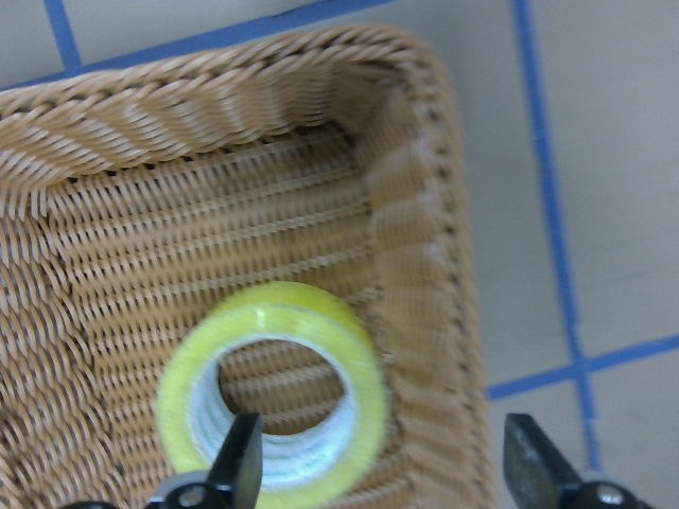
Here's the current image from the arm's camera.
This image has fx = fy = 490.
I'm aiming for the tape: left or right from here?
[a] left
[b] right
[a] left
What's the forward offset of the tape from the fingertips along the tool axis?
[a] 0.7 inches
[b] 1.5 inches
[c] 3.3 inches
[c] 3.3 inches
